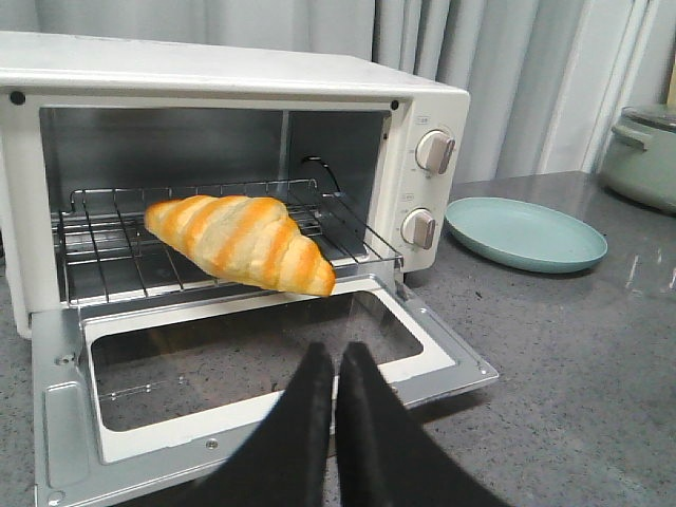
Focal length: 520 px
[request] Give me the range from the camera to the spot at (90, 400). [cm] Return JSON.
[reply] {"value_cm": 31.6}
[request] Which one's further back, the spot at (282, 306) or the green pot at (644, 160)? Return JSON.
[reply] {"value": "green pot at (644, 160)"}
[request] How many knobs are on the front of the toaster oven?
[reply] Two knobs
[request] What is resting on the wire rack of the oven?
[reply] A croissant-shaped bread
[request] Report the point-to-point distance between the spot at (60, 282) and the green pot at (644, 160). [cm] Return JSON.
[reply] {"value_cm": 85.3}
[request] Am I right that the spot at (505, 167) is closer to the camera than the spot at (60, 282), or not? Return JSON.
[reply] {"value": false}
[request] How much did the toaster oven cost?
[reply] I can't tell the toaster oven's price from the photo.
